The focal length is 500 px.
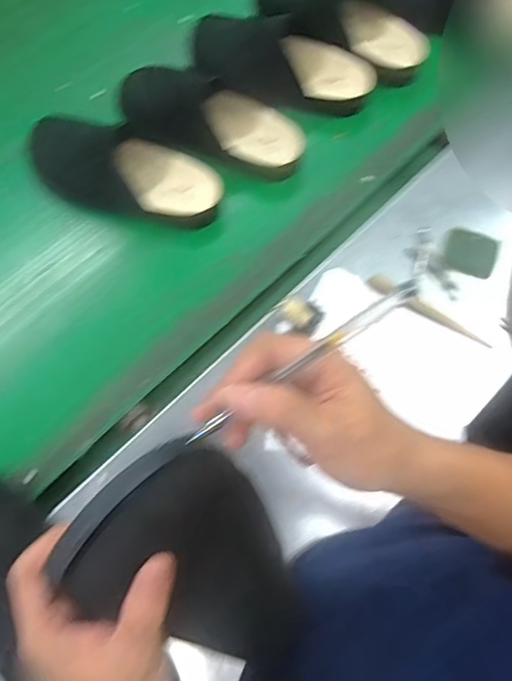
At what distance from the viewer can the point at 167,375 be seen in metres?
0.617

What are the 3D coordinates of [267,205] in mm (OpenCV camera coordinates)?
(16, -188, 692)

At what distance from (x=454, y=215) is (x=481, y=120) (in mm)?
228

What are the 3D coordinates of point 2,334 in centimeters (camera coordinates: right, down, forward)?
(-31.6, -0.8, 62.6)

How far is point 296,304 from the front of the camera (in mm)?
581

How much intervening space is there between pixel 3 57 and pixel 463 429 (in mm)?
830

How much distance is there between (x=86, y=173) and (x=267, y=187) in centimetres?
24.3

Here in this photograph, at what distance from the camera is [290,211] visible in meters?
0.691

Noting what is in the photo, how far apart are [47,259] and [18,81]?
0.306m

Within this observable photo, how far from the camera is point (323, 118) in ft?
2.274

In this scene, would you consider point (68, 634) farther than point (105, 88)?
No

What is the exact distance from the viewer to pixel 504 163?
751mm

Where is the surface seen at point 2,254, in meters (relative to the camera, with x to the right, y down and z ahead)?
(-0.336, -0.114, 0.661)

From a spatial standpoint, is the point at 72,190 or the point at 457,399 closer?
the point at 457,399

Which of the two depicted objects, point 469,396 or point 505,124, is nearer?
point 469,396

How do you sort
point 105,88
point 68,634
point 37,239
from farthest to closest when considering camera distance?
point 105,88 → point 37,239 → point 68,634

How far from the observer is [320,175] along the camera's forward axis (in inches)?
27.27

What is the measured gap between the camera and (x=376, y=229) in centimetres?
64.2

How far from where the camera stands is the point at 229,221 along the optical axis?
682mm

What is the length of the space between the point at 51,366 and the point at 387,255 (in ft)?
1.436

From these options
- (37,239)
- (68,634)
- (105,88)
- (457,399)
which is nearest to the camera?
(68,634)

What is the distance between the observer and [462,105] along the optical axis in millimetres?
773

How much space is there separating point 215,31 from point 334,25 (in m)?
0.173
